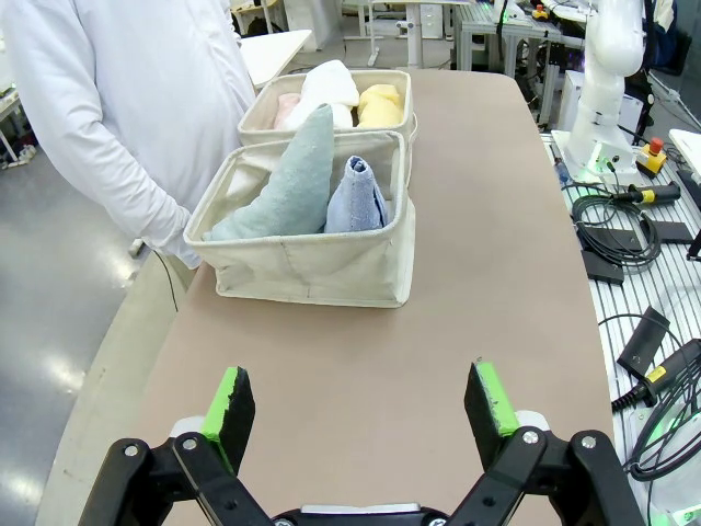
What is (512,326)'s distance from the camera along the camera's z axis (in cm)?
48.1

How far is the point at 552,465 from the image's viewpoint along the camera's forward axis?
0.086 m

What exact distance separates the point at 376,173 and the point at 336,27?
429.2 cm

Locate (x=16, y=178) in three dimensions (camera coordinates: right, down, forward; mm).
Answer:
(-3347, -897, 2924)

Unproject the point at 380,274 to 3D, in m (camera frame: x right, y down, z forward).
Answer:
(0.038, 0.009, 0.475)

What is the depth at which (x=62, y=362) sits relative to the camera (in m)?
1.549

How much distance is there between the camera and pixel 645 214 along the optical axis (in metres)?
0.767

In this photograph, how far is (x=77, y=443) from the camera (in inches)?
50.27

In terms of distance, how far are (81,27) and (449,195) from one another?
2.147 feet

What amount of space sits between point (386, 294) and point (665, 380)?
505mm

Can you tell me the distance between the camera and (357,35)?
4.138 meters

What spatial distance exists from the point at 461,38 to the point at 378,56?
1.815 metres

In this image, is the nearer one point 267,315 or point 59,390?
point 267,315

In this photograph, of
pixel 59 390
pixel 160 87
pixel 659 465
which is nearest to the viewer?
pixel 659 465

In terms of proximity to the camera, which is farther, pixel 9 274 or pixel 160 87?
pixel 9 274

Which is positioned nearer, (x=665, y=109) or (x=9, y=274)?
(x=9, y=274)

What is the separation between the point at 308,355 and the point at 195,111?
470mm

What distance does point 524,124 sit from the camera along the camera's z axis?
2.572 ft

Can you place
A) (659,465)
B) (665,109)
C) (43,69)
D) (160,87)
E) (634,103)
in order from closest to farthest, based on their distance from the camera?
1. (659,465)
2. (43,69)
3. (160,87)
4. (634,103)
5. (665,109)

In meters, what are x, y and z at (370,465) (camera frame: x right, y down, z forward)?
(0.024, 0.214, 0.393)

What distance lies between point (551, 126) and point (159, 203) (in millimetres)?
2676

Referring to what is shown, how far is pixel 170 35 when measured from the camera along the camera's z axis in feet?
1.751

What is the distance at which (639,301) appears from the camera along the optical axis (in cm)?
63.0
